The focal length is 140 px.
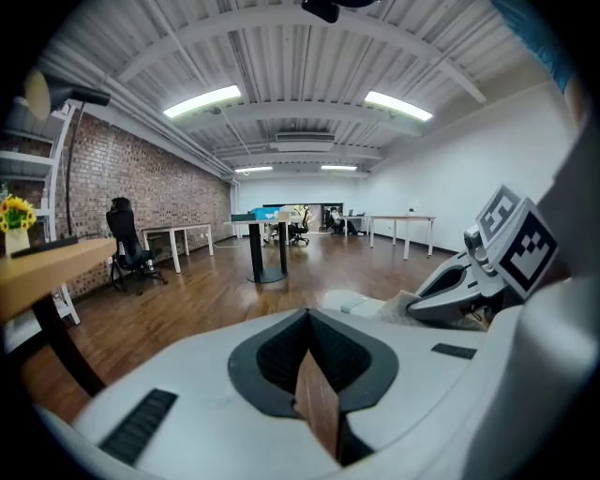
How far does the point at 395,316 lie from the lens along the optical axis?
165 millimetres

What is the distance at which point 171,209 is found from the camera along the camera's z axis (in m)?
2.46

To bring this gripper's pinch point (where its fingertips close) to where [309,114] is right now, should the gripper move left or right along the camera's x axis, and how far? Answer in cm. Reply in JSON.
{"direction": "right", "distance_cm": 12.2}

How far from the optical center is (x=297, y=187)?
5.74 m

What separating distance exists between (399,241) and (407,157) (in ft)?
8.15

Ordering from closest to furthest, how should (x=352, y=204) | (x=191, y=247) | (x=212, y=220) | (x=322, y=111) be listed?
(x=322, y=111) < (x=191, y=247) < (x=212, y=220) < (x=352, y=204)

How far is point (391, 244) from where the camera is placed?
141.41 inches

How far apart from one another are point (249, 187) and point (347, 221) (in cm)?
431.9

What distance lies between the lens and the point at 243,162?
4.97 metres

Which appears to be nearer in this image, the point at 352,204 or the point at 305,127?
the point at 305,127

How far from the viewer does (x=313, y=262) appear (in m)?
2.43

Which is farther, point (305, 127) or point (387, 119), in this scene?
point (305, 127)

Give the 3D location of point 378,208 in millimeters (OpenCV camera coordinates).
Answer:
(2767, -975, 4818)

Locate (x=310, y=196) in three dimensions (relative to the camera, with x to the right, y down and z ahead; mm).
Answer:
(331, -1628, 5829)

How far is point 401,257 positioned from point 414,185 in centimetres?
214.8

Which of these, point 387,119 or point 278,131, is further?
point 278,131

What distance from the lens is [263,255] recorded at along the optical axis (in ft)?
9.93

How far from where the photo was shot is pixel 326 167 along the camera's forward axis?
450.7 centimetres

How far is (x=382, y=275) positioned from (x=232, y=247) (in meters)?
3.74

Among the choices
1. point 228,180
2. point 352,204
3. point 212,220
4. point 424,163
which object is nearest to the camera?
point 424,163

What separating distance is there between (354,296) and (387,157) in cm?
515.7

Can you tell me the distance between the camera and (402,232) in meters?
3.73

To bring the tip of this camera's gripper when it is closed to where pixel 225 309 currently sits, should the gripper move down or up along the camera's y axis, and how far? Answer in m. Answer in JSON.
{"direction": "down", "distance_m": 0.606}

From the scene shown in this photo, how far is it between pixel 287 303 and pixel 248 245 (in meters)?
3.32

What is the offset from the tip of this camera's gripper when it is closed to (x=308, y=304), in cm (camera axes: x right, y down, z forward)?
(4.6, 57.1, 109.3)

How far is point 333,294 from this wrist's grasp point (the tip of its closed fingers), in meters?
0.18

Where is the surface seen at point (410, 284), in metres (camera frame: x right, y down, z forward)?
(1.233, 0.570, 1.357)
